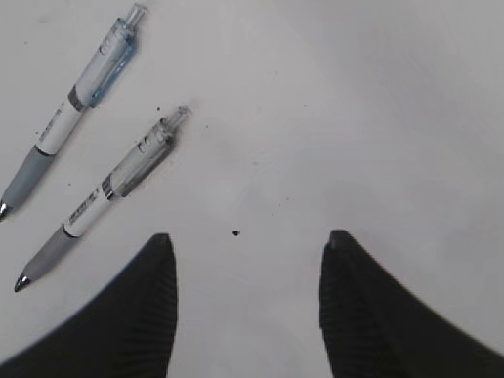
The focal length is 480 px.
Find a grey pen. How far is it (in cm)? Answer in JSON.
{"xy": [116, 49], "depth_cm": 25.0}
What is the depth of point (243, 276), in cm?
25.5
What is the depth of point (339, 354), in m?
0.102
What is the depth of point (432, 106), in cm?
22.2
